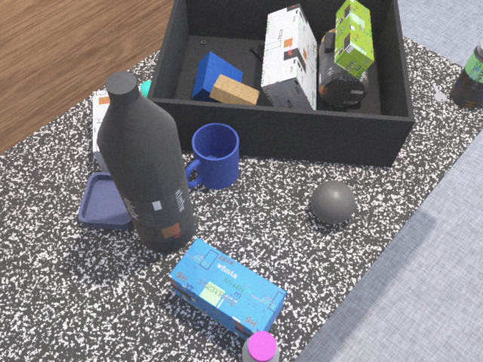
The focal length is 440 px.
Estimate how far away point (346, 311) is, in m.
1.26
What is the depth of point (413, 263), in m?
1.34
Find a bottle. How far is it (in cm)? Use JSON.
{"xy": [260, 348], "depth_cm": 46.5}
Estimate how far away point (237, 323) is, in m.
0.54
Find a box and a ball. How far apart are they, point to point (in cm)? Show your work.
Box: pixel (233, 92), depth: about 70.8 cm
Ball: pixel (333, 202), depth: about 63.4 cm
Offset in the image plane: about 22.7 cm
Depth offset = 70.8 - 63.4 = 7.4 cm
Total distance = sqrt(offset in the image plane^2 + depth offset^2) = sqrt(22.7^2 + 7.4^2) = 23.9 cm
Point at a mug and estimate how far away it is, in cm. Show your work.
Location: (214, 147)
Edges: (212, 124), (212, 188)
Size in the image = 188 - 124 = 64 px
True size: about 10.3 cm
Depth = focal length * true size / size in the image = 440 * 10.3 / 64 = 70.8 cm
